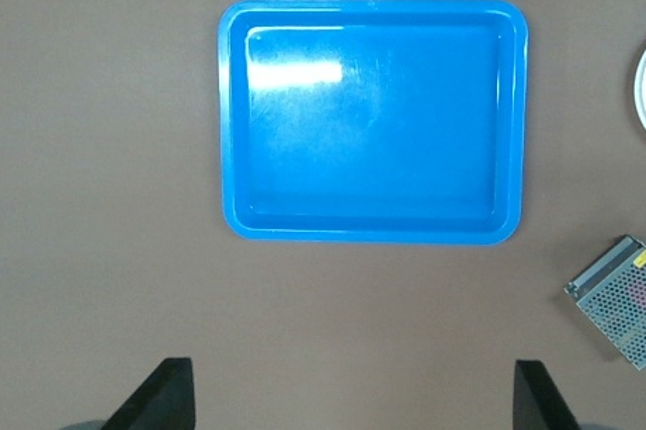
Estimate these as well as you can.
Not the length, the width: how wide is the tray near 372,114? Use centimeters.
33.0 centimetres
